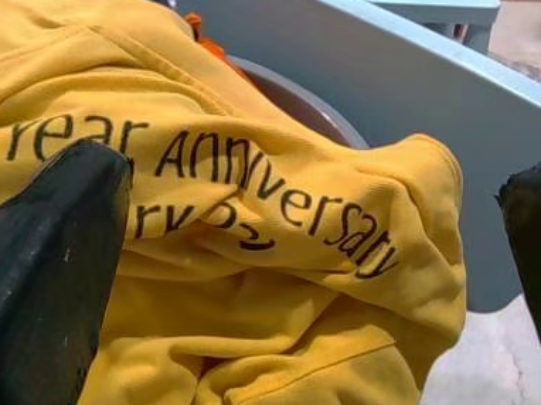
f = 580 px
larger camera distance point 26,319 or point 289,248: Point 289,248.
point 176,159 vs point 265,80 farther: Point 265,80.
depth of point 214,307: 0.278 m.
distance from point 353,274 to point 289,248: 0.036 m.
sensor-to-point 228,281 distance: 0.280 m.
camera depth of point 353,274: 0.285 m.
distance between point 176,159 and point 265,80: 0.169 m.
